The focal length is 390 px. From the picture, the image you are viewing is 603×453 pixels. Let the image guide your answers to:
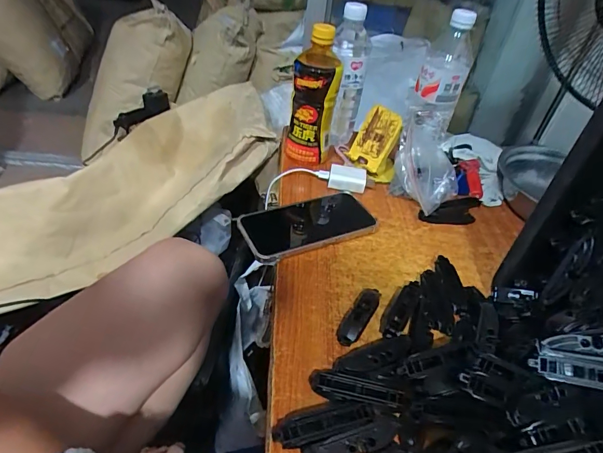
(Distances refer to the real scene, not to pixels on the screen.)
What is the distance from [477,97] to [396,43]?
24.74 inches

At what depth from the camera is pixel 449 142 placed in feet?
2.163

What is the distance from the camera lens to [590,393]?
0.293 meters

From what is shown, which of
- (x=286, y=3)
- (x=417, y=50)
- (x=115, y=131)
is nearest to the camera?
(x=417, y=50)

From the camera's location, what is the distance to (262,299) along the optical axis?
0.832m

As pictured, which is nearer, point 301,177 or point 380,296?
point 380,296

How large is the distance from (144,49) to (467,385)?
134.9cm

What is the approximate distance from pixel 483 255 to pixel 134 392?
1.390ft

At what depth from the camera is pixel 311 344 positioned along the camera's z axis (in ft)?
1.233

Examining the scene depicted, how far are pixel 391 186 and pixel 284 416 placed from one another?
358 mm

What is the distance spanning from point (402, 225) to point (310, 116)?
207 mm

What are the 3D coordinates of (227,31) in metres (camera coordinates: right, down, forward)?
(-0.240, -0.633, 1.278)

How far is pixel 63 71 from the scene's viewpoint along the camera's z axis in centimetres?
198.7

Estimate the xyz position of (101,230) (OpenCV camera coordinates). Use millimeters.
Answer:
(-385, 7, 758)

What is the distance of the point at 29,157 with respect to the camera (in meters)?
1.520

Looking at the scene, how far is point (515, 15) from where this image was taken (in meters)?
1.377

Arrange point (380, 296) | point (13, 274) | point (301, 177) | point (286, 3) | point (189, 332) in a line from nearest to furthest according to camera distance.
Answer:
1. point (189, 332)
2. point (380, 296)
3. point (301, 177)
4. point (13, 274)
5. point (286, 3)

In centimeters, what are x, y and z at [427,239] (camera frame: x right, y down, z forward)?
(16.5, 1.7, 51.3)

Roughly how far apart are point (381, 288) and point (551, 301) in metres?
0.161

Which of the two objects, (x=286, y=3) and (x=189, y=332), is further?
(x=286, y=3)

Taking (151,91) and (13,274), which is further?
(151,91)

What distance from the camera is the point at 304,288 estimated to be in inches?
16.73

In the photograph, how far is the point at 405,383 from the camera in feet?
1.073
